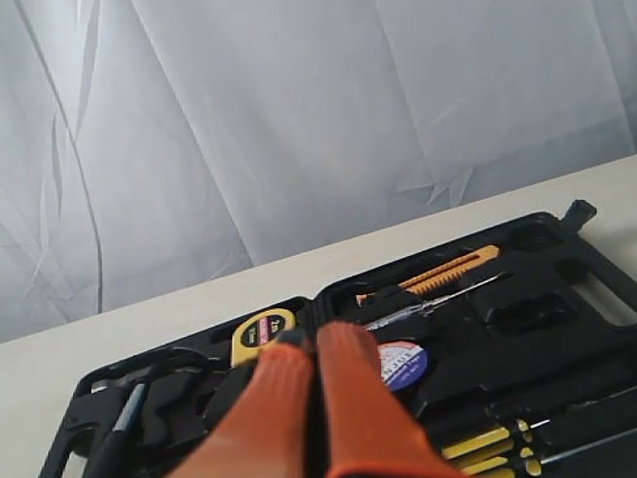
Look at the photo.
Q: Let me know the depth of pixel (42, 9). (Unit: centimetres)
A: The camera is 69.1 cm from pixel (42, 9).
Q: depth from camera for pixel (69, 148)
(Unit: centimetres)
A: About 76.3 cm.
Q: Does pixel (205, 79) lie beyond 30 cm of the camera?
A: yes
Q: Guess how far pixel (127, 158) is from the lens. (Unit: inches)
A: Estimated at 30.3 in.
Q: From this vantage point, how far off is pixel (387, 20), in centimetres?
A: Its depth is about 68.7 cm.
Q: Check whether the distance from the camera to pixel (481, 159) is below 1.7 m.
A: yes
